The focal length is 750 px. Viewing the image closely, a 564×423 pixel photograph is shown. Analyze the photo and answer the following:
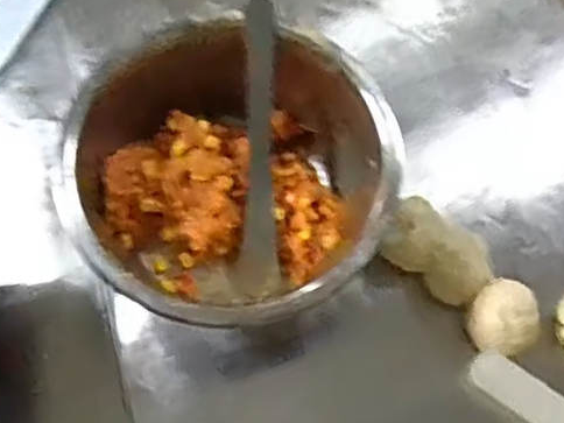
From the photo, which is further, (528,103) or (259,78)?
(528,103)

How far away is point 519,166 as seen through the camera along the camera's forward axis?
575 mm

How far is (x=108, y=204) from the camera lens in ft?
1.63

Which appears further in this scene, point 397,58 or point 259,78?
point 397,58

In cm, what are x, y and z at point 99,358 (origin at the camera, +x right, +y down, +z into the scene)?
(-12.6, 10.2, 51.2)

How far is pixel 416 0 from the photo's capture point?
0.62m

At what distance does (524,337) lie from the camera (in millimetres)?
502

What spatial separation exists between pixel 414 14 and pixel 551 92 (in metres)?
0.12

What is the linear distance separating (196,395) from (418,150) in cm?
24.9

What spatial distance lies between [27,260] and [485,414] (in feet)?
1.12

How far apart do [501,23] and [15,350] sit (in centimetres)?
45.0

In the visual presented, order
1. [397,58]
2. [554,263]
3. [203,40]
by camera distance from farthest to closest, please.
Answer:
[397,58]
[554,263]
[203,40]

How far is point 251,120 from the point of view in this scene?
1.679ft

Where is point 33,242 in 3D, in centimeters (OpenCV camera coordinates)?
(-18.6, 2.4, 55.3)

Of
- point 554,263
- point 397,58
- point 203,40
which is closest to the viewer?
point 203,40

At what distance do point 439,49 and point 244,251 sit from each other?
22.9 centimetres

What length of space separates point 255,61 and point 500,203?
209mm

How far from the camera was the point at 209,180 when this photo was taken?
50.7 cm

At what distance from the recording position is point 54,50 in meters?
0.58

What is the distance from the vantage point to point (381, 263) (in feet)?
1.74

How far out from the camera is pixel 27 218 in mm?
557

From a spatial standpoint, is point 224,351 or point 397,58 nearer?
point 224,351

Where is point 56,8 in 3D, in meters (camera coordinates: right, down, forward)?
(-0.181, -0.162, 0.596)
